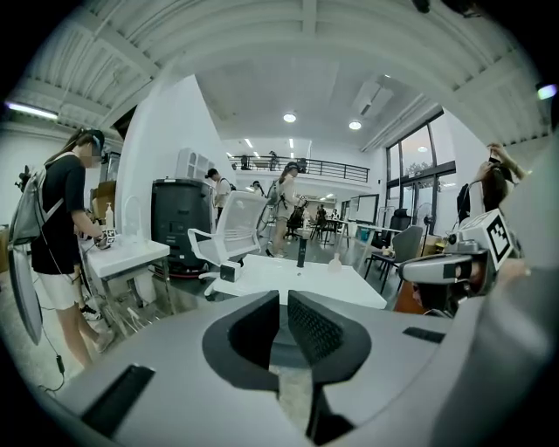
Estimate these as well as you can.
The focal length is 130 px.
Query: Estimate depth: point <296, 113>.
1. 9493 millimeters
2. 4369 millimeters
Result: 2.
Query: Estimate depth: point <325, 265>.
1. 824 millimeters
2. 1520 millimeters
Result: 1.
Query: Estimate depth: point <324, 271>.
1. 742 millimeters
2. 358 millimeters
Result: 1.
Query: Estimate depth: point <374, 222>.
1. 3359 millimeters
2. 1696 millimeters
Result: 2.
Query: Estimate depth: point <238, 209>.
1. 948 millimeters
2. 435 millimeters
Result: 1.
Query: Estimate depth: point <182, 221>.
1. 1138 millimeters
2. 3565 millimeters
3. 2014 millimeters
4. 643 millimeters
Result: 1.
